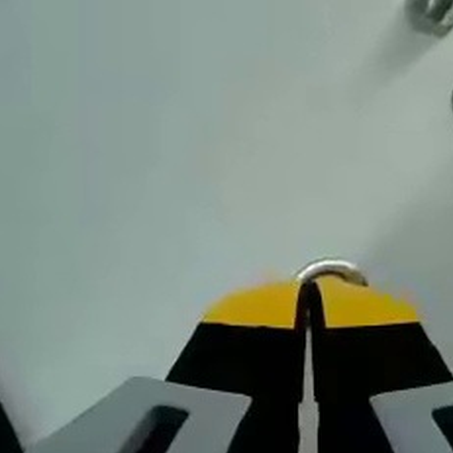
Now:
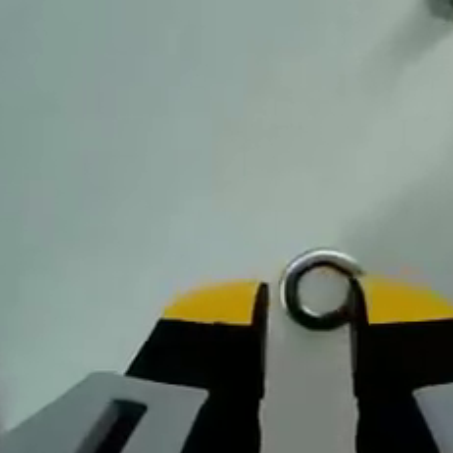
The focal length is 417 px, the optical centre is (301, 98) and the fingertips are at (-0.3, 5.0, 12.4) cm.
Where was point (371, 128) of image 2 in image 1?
[363, 144]
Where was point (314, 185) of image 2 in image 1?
[313, 201]
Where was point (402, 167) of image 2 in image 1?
[395, 179]
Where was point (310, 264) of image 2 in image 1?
[315, 273]
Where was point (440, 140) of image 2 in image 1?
[428, 151]
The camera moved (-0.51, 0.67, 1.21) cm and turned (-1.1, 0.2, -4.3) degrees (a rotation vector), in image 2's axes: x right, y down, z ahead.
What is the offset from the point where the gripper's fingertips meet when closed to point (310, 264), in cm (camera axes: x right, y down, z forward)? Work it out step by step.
Match in image 1: (315, 273)
Lens distortion: too large to triangulate
Estimated depth ≈ 17.0 cm
Right of the camera ≈ 0.4 cm
Down from the camera ≈ 7.2 cm
From the fingertips = (right, down, depth) - fingertips = (0.4, 7.2, 17.0) - (-0.3, 5.0, 12.4) = (0.7, 2.2, 4.6) cm
Between the fingers? no
